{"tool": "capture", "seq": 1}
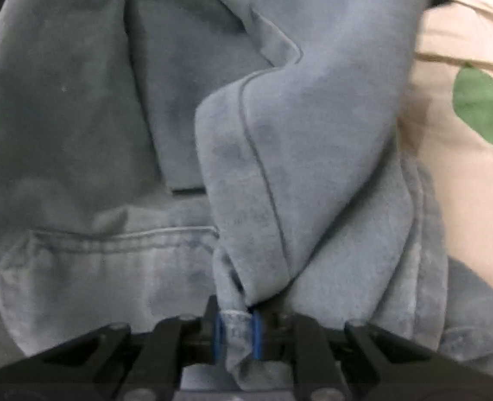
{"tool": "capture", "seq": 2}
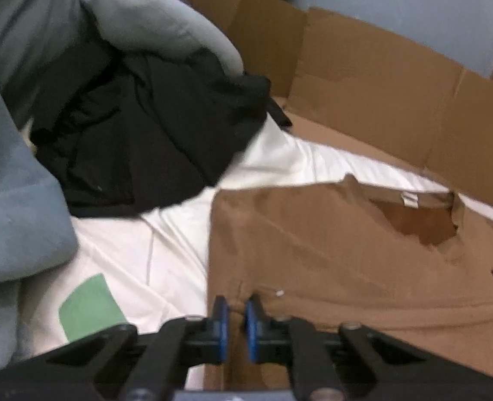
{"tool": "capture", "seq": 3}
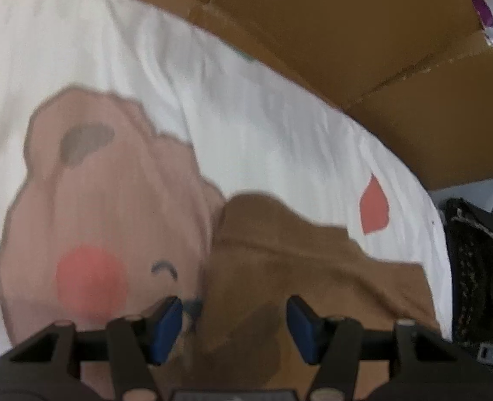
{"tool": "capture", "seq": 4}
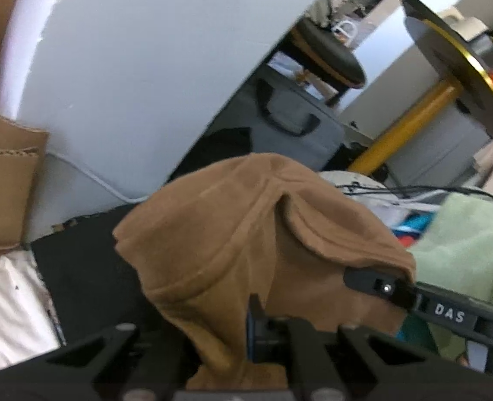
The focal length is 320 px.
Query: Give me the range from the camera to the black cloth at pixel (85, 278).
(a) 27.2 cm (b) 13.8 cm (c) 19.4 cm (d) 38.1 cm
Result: (a)
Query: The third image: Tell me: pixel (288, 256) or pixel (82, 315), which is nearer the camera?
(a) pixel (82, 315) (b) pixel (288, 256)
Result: (a)
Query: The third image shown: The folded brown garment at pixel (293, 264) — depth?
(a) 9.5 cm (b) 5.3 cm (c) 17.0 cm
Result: (c)
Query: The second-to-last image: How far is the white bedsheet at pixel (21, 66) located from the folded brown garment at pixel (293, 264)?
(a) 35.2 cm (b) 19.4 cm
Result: (b)
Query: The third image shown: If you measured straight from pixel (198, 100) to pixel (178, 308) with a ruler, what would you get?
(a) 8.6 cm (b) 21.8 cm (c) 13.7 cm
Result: (c)
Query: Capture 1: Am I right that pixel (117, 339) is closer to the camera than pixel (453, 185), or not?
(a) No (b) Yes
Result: (b)
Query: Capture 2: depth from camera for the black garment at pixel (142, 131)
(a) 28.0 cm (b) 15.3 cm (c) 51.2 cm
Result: (a)
